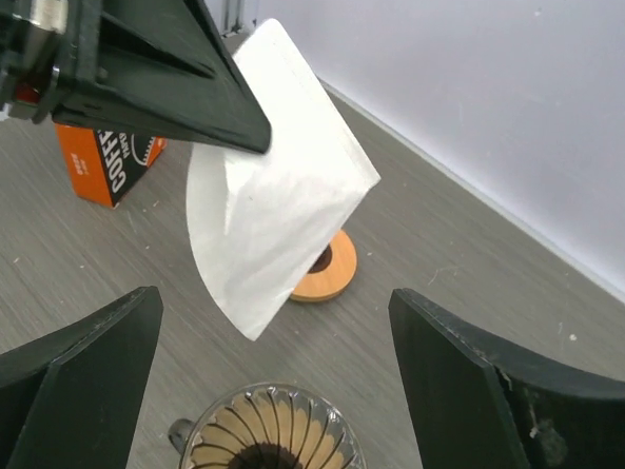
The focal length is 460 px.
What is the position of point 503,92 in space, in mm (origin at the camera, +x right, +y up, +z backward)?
(248, 186, -616)

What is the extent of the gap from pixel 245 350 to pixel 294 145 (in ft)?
1.035

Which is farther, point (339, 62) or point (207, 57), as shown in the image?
point (339, 62)

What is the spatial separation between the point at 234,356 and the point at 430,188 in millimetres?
382

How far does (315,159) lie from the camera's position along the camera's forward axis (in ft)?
0.678

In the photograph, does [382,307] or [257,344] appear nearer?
[257,344]

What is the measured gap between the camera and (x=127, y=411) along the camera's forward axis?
0.114 meters

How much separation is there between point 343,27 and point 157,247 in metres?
0.460

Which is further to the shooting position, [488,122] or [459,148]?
[459,148]

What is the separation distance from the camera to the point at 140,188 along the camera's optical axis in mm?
563

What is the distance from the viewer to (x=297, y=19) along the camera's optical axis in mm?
778

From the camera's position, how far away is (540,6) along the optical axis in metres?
0.543

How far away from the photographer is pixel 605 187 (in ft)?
1.945

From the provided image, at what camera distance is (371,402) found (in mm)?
461

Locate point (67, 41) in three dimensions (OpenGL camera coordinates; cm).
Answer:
(-6.6, 5.2, -11.9)

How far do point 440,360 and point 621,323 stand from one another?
610 millimetres

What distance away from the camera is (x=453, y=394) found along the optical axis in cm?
9.8
